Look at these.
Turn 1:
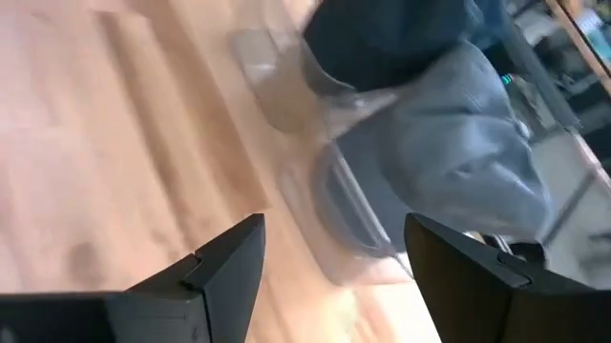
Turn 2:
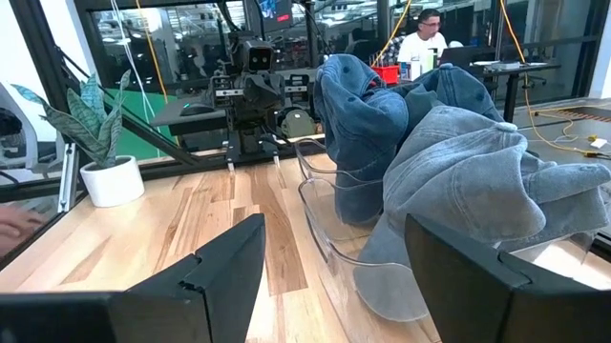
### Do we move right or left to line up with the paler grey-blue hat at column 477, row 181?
Hmm, right.

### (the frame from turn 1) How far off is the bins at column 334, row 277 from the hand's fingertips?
8.7 inches, roughly.

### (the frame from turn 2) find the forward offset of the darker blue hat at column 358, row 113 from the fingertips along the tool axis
10.4 inches or so.

